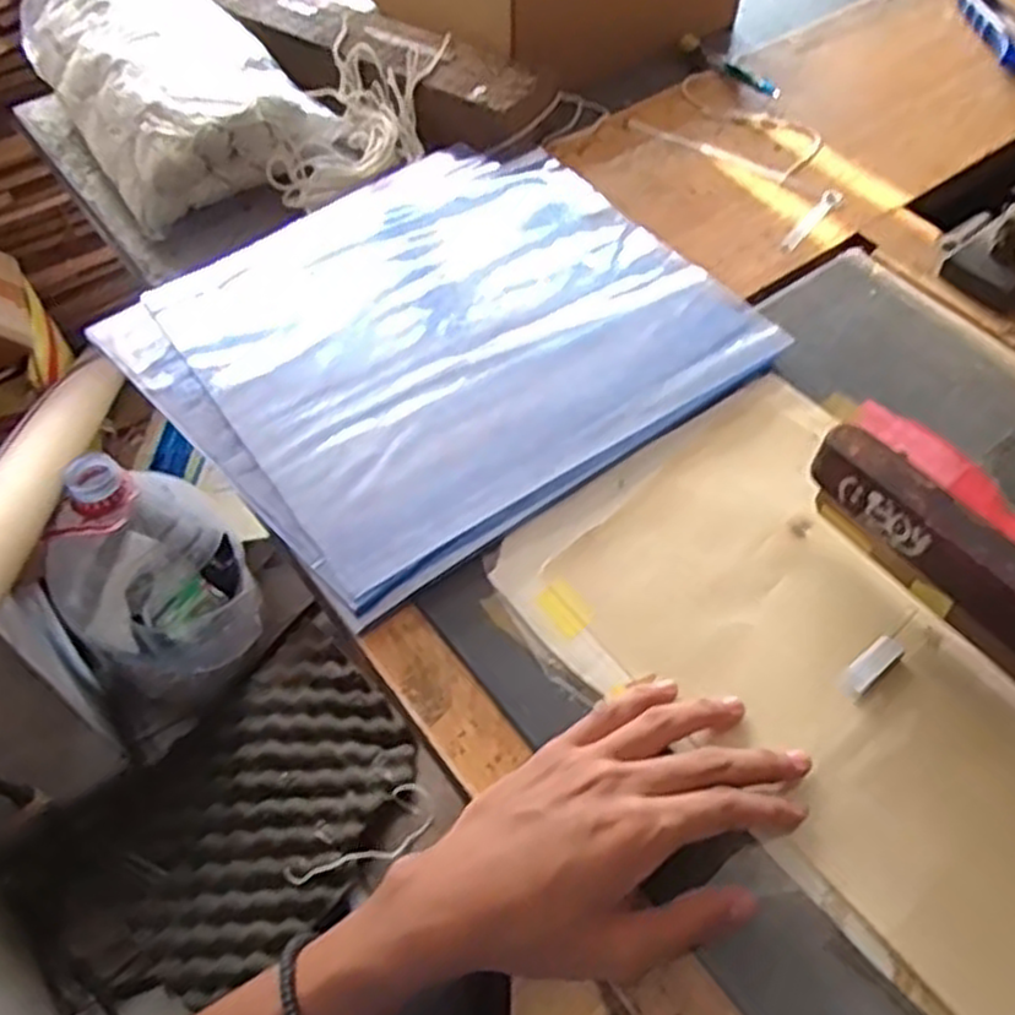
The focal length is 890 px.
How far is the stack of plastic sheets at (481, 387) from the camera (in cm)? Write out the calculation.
Endpoints: (90, 330), (787, 343)
True span: about 43.6 cm
Apparent span = sqrt((787 - 90)^2 + (343 - 330)^2) = 697 px
Depth = focal length * true span / apparent span = 890 * 43.6 / 697 = 55.7 cm
